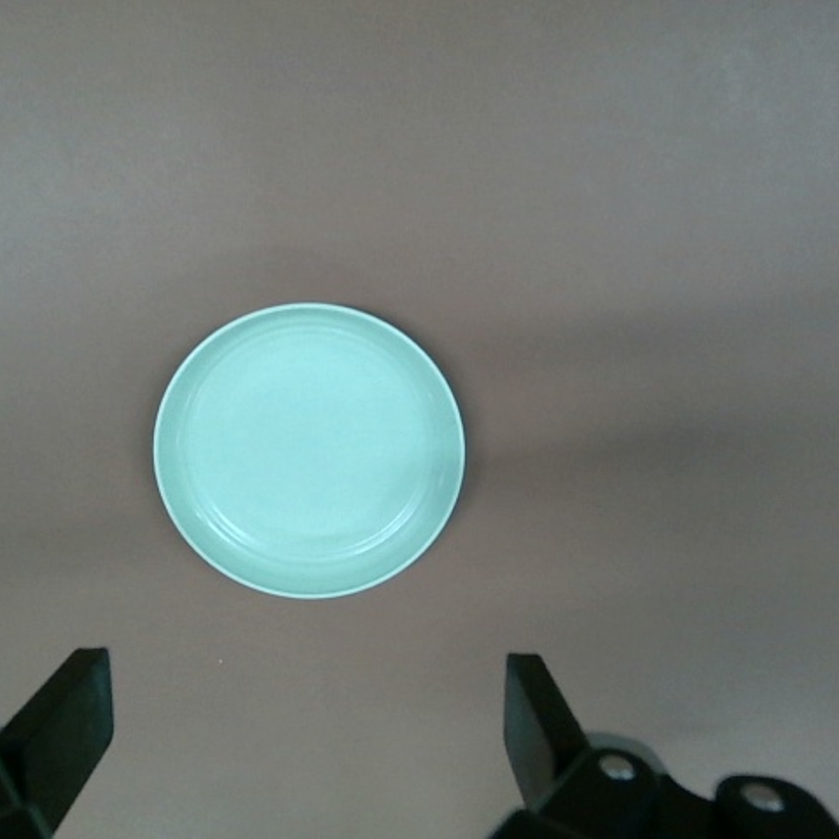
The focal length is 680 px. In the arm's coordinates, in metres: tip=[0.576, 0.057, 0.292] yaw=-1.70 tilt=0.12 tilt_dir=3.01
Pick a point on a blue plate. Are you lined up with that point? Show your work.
Blue plate: pixel (310, 432)
Going straight down, the gripper lands at: (338, 408)
Error right in the image ≈ -0.019 m
Error up in the image ≈ -0.017 m
Image right, in the arm's axes = (cos(yaw), sin(yaw)) = (cos(-1.70), sin(-1.70)) = (-0.129, -0.992)
Image up, in the arm's axes = (-sin(yaw), cos(yaw)) = (0.992, -0.129)
Move = error right × image right + error up × image up = -0.019 × (-0.129, -0.992) + (-0.017) × (0.992, -0.129) = (-0.014, 0.021) m
New position = tip + move = (0.576, 0.057) + (-0.014, 0.021) = (0.562, 0.078) m
Length of the move = √((-0.014)² + 0.021²) = 0.025 m
Lined up (within 0.02 m)? 0.025 ≥ 0.02, so no
